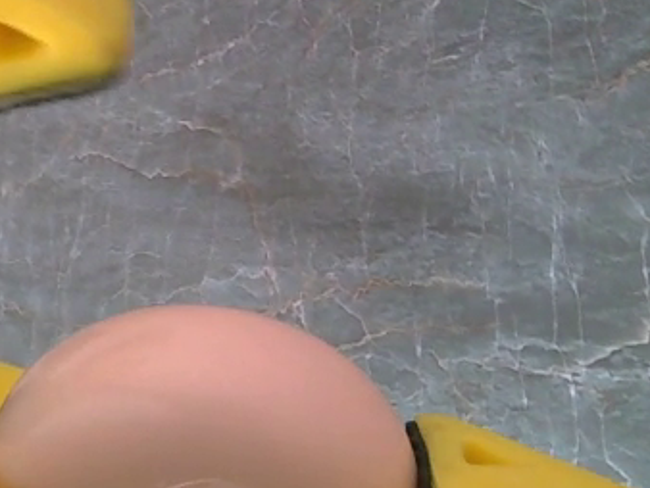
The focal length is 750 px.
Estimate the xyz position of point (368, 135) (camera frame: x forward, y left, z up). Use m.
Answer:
(0.241, -0.013, 0.035)

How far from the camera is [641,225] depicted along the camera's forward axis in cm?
19.4

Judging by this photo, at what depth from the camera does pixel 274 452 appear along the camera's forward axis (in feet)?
0.23

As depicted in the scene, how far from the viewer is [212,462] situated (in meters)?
0.07

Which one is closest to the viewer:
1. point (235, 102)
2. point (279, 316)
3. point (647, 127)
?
point (647, 127)

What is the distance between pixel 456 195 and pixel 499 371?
5.0cm

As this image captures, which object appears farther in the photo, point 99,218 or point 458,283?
point 99,218

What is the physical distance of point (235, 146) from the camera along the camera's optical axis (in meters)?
0.27

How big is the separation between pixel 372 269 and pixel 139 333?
6.47 inches

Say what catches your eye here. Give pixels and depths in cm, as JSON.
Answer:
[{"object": "pink charging case", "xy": [195, 462], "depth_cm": 6.8}]

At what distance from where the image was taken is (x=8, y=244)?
34.8cm

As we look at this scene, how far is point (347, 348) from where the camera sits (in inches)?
9.33

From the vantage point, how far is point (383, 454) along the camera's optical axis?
0.07 metres

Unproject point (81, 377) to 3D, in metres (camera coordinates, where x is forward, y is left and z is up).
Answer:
(0.070, 0.023, -0.013)

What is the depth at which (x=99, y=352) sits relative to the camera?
0.236 feet

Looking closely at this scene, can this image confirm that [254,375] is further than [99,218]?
No

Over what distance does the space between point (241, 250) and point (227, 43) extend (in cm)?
8.1

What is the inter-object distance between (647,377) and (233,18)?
184 mm
